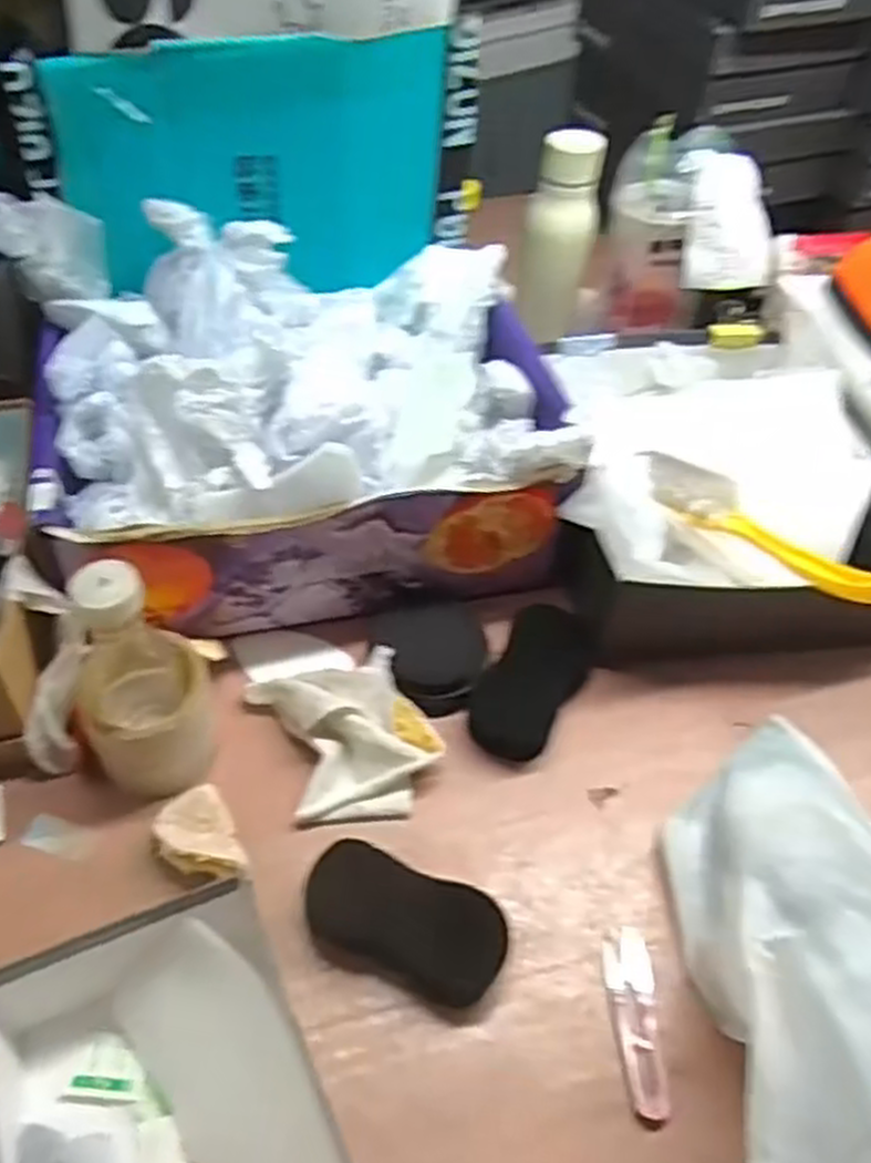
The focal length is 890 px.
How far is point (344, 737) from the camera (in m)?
0.61
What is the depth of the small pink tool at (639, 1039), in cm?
51.9
